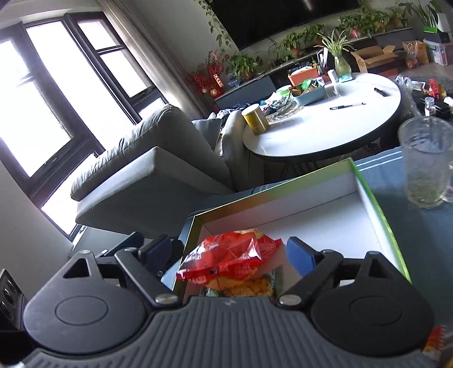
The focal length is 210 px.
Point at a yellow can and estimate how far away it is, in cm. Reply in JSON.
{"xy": [255, 119], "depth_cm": 83.0}
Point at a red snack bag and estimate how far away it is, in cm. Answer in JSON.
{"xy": [224, 252], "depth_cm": 24.1}
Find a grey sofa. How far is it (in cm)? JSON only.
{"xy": [158, 158], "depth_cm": 47.6}
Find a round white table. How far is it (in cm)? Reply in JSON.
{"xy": [340, 124], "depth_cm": 60.0}
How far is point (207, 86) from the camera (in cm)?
211.0
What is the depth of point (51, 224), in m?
0.767
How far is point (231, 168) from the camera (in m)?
0.771
